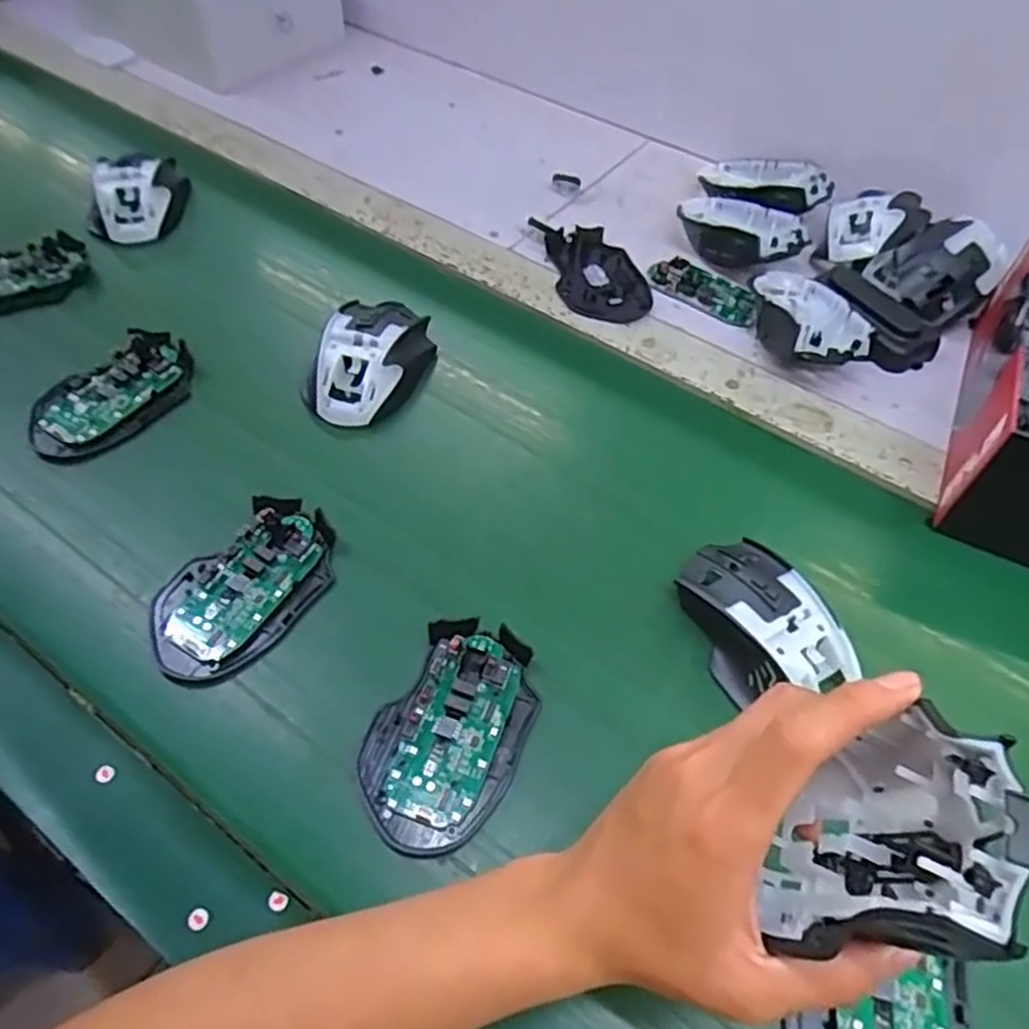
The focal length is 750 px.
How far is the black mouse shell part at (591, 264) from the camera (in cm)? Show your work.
Edge pixels: (533, 217), (609, 323)
Physical size ≈ 10.7 cm
Size in the image = √((609 − 533)² + (323 − 217)²) = 130 px
Depth = focal length × physical size ÷ size in the image = 750 × 10.7 ÷ 130 = 61.7 cm
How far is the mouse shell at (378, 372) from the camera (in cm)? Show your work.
Edge pixels: (313, 362), (435, 362)
Physical size ≈ 8.5 cm
Size in the image = 435 − 313 = 122 px
Depth = focal length × physical size ÷ size in the image = 750 × 8.5 ÷ 122 = 52.3 cm
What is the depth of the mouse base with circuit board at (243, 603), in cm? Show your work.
Edge pixels: (161, 671), (324, 513)
Physical size ≈ 12.7 cm
Size in the image = √((324 − 161)² + (671 − 513)²) = 227 px
Depth = focal length × physical size ÷ size in the image = 750 × 12.7 ÷ 227 = 42.0 cm
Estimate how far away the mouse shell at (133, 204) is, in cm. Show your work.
Edge pixels: (91, 192), (191, 192)
Physical size ≈ 8.5 cm
Size in the image = 191 − 91 = 100 px
Depth = focal length × physical size ÷ size in the image = 750 × 8.5 ÷ 100 = 63.8 cm
